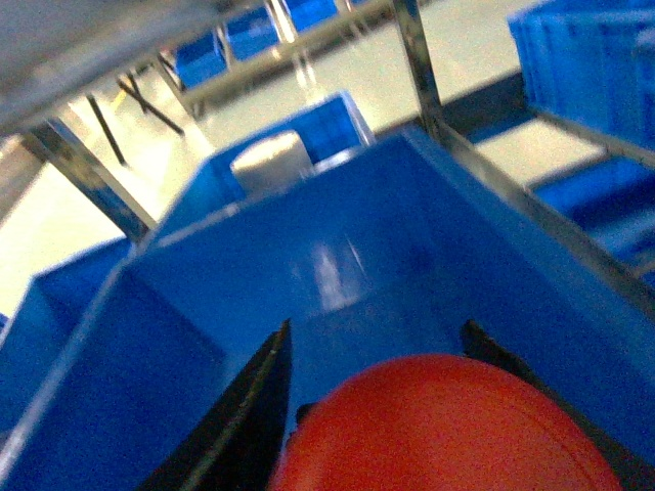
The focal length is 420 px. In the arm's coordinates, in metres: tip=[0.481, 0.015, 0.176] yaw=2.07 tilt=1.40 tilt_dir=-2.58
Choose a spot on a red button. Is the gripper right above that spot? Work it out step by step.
Red button: pixel (450, 429)
Spot straight below the gripper: below the image
Gap right in the image ≈ 0.017 m
Gap up in the image ≈ -0.032 m, ignoring height (the point only appears above the landing spot because of the viewpoint)
Image right, in the arm's axes = (cos(yaw), sin(yaw)) = (cos(2.07), sin(2.07)) = (-0.479, 0.878)
Image up, in the arm's axes = (-sin(yaw), cos(yaw)) = (-0.878, -0.479)
Move = gap right * image right + gap up * image up = 0.017 * (-0.479, 0.878) + (-0.032) * (-0.878, -0.479) = (0.020, 0.030) m
New position = tip + move = (0.481, 0.015) + (0.020, 0.030) = (0.501, 0.045) m
Distance to move = sqrt(0.020^2 + 0.030^2) = 0.036 m
Lined up (within 0.02 m)? 0.036 >= 0.02, so no
